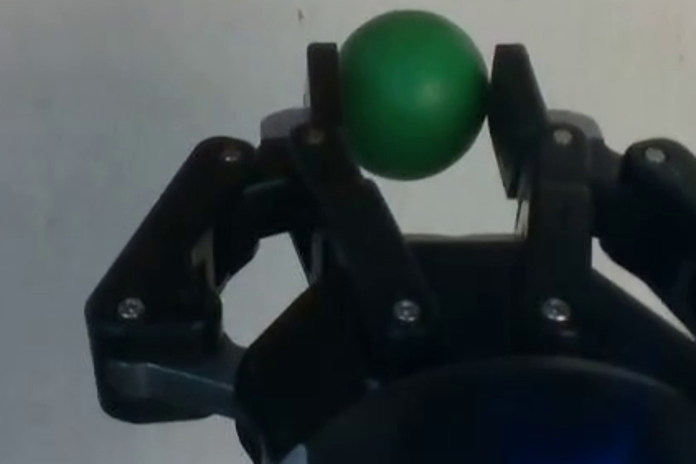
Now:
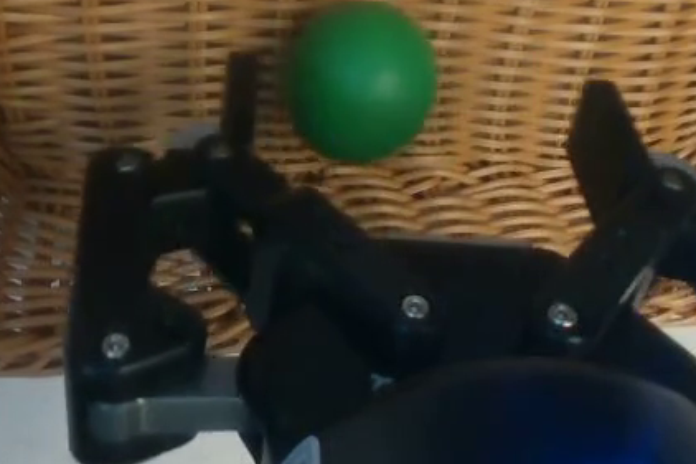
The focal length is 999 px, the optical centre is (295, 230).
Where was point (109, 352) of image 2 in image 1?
moved
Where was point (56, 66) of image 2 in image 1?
out of view
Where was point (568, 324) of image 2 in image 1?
moved
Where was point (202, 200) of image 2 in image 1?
moved
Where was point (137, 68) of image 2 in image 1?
out of view
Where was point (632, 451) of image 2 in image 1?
on the gripper
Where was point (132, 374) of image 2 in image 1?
moved
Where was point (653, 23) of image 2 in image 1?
out of view
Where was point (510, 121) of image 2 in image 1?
out of view
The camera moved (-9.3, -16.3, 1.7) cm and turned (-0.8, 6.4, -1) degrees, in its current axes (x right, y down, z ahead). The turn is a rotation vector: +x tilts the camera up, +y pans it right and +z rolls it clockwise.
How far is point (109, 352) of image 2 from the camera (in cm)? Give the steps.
In image 1: it moved, so can't triangulate
Depth by eye ≈ 14.3 cm
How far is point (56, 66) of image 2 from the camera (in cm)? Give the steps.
In image 1: out of view, so can't triangulate
Depth by eye ≈ 28.3 cm
